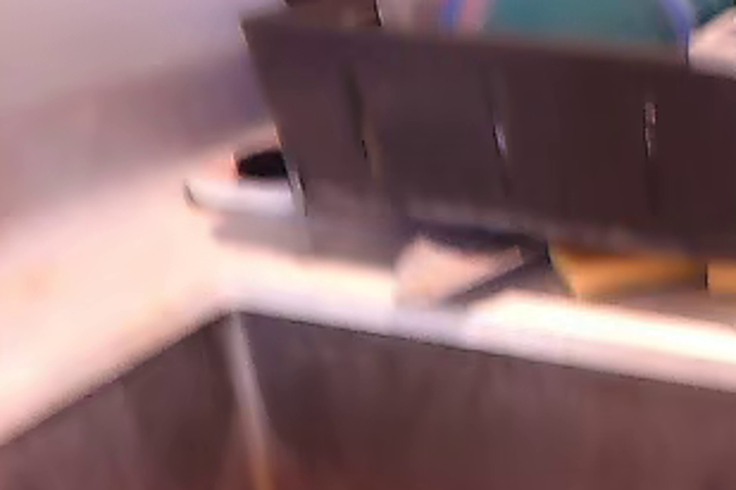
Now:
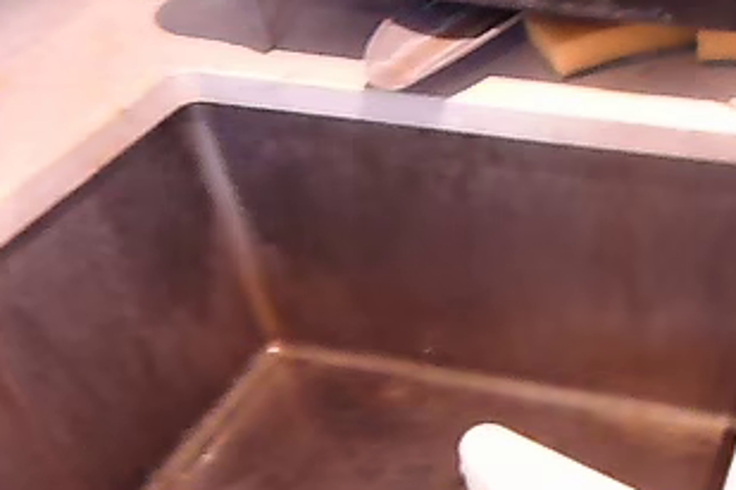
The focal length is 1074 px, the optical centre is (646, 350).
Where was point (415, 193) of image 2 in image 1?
[430, 402]
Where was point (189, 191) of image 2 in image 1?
[215, 388]
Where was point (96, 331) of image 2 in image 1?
out of view
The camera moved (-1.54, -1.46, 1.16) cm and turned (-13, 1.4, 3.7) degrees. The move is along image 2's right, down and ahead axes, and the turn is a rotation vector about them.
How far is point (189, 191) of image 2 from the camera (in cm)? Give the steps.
Match in image 1: (215, 388)
Lens distortion: small
Corrected for the turn = (215, 388) rotated by (13, -1.4, -3.7) degrees = (173, 171)
Disparity in y = 171 − 191 = -20 px
Pixels from centre = 171 − 350 = -179 px
Depth = (focal length × move down − pixels from centre × move ahead) ÷ disparity = (1074 × (-1.46) − (-179) × 1.16) ÷ (-20) = (-1568.04 − (-207.64)) ÷ (-20) = -1360.4 ÷ (-20) = 68.0 cm
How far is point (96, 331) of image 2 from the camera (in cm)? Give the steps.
Match in image 1: out of view, so can't triangulate
Depth by eye ≈ 61.9 cm
